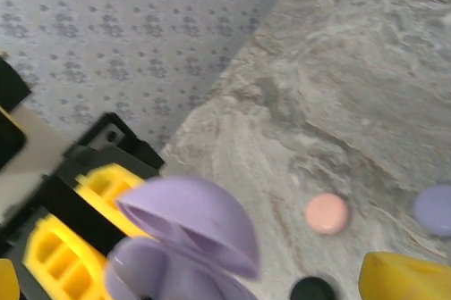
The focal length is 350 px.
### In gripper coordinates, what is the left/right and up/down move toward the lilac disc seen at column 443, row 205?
23.9 centimeters to the right, 12.0 centimeters down.

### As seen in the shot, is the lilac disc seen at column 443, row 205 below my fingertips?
No.

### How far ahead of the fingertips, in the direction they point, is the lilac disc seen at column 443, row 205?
19.3 centimeters.

